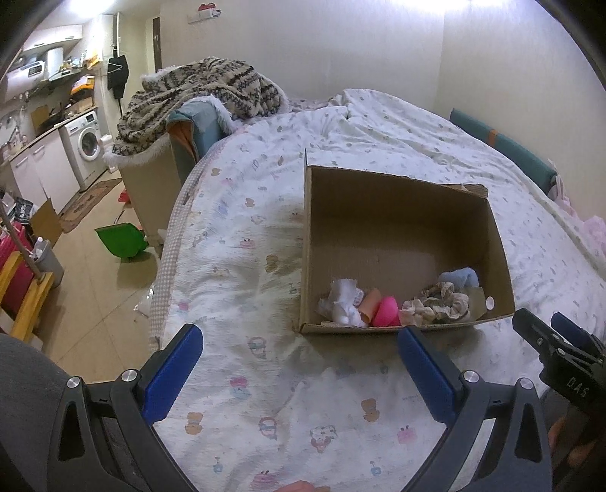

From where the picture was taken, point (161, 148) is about 55.2 centimetres away.
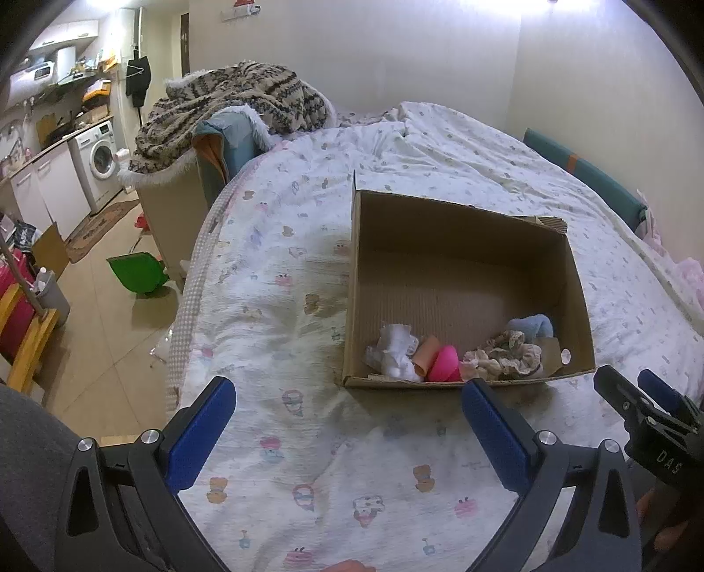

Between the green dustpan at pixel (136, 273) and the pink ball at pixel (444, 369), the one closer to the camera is the pink ball.
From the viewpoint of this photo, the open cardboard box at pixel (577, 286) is 24.3 centimetres away.
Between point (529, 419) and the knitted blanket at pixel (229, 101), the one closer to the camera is point (529, 419).
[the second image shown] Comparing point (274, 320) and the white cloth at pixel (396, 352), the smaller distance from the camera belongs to the white cloth at pixel (396, 352).
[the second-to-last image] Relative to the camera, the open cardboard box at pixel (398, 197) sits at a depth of 29.4 centimetres.
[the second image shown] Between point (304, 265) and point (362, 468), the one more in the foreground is point (362, 468).
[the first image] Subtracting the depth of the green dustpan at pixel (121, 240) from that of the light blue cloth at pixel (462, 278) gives -59.9 centimetres.
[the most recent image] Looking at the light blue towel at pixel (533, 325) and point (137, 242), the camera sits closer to the light blue towel at pixel (533, 325).
